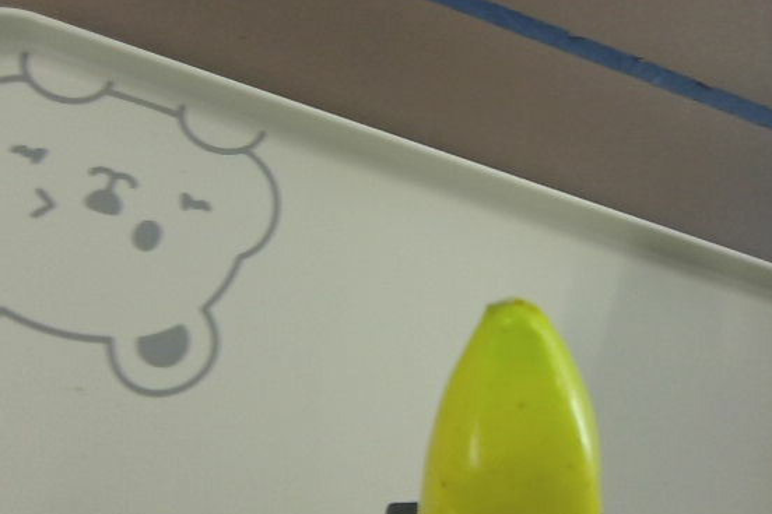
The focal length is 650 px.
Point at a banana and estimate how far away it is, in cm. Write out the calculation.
Position in the image: (513, 447)
Endpoints: (438, 411), (592, 411)
Apparent span = 592 - 438 = 154 px
Actual span ≈ 2.9 cm
Distance from the camera = focal length * actual span / apparent span = 650 * 2.9 / 154 = 12.2 cm
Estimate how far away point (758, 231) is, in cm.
28.0
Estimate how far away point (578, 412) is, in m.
0.121
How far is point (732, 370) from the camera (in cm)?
26.1
